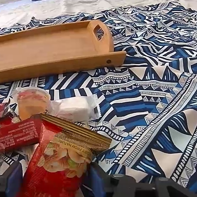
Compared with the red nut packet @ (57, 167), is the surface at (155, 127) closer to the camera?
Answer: No.
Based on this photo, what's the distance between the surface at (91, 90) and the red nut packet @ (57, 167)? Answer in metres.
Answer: Around 0.184m.
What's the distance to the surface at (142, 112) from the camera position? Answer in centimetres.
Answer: Around 24.1cm.
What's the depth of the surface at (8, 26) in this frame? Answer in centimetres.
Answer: Around 72.3cm.
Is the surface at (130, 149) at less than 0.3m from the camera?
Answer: Yes.
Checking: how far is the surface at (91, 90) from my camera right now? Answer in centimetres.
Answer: Around 29.7cm.
